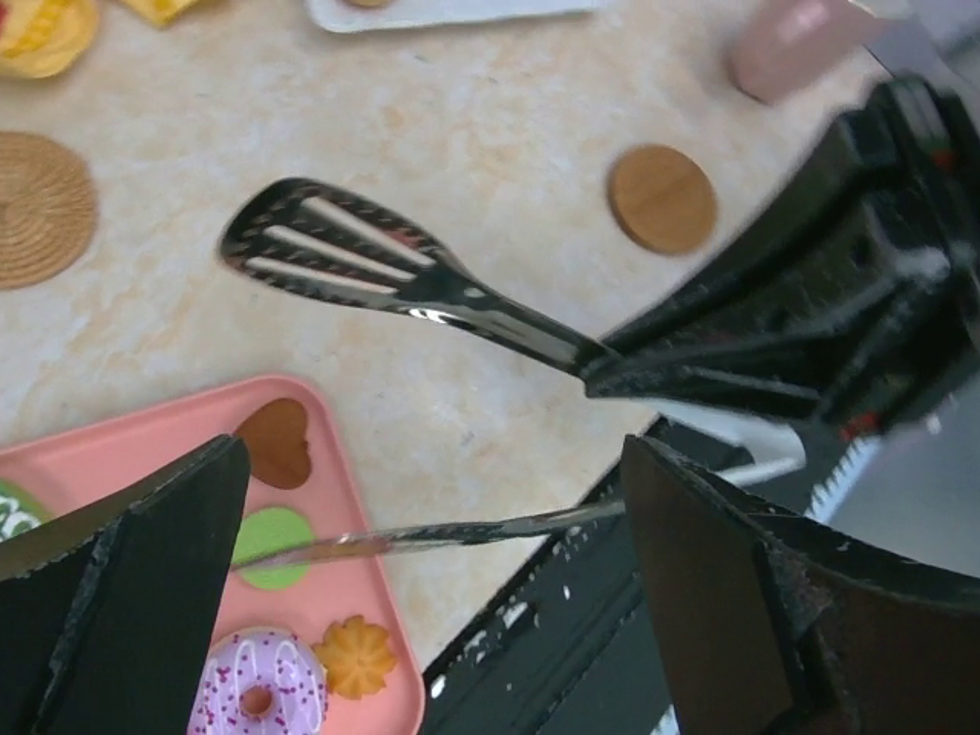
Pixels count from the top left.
1. Were the green disc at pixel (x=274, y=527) exchanged with an item placed at the very middle of the picture, in which direction, left or right, would the green disc be carried? Answer in JSON.
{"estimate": "right"}
2. If someone crossed the green disc over to the gripper's opposite side, would it move right or left as seen by the camera? Answer in JSON.
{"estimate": "right"}
3. In a y-up frame laid over the photo, is the y component of the offset vector from the green disc toward the purple donut negative or positive? Answer in JSON.
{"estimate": "negative"}
4. Picture a shutter sliding up over the image from the bottom. Which gets covered first: the heart cookie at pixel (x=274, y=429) or the purple donut? Answer in JSON.
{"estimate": "the purple donut"}
